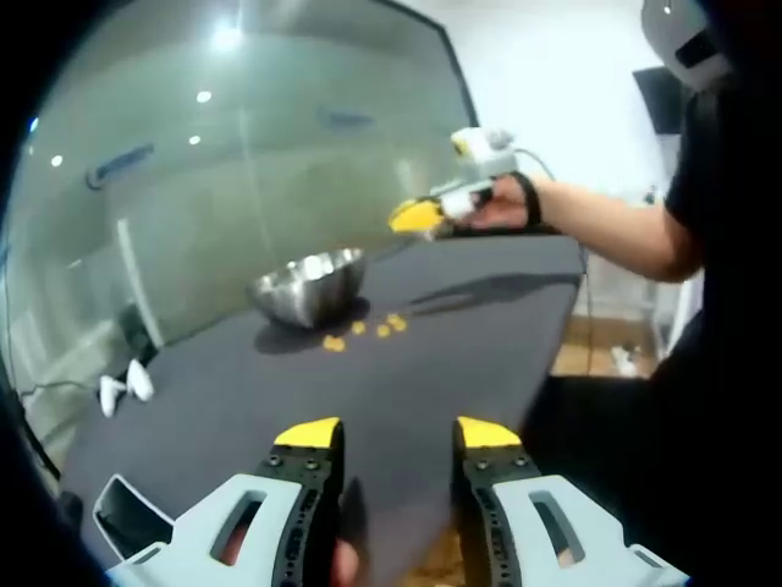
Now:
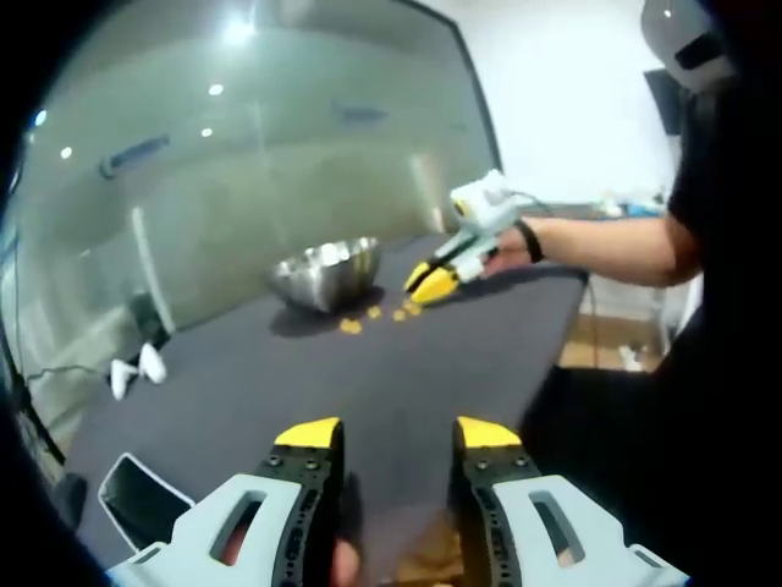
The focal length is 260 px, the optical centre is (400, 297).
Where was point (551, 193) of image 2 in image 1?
hidden
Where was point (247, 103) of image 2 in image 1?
[232, 110]
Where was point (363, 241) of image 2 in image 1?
[347, 253]
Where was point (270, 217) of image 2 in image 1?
[256, 226]
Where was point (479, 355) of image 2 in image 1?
[469, 372]
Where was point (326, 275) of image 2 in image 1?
[310, 290]
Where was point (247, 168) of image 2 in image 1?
[232, 176]
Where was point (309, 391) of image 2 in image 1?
[293, 412]
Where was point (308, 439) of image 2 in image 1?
on the gripper
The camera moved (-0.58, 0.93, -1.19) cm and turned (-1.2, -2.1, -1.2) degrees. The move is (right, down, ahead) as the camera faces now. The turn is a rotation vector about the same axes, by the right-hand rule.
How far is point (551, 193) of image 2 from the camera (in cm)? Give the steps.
Same point in image 1: hidden, so can't triangulate
Depth ≈ 127.8 cm
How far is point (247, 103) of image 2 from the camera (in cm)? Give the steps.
Same point in image 1: (232, 110)
Lens distortion: too large to triangulate
Depth ≈ 51.0 cm
